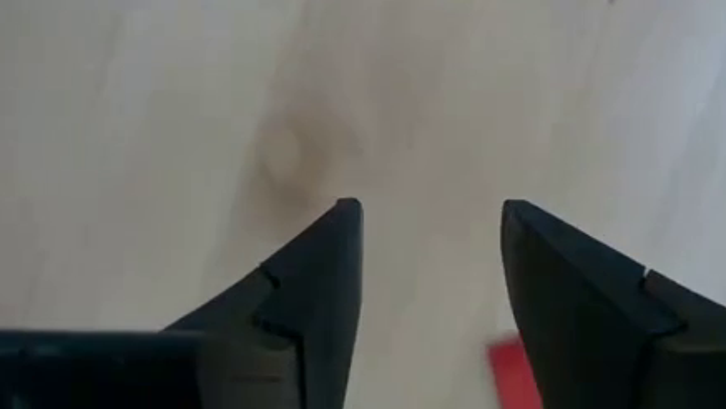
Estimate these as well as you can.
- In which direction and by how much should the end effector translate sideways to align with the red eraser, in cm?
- right 4 centimetres
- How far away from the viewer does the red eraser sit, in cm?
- 19 centimetres
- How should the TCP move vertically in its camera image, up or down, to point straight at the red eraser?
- down
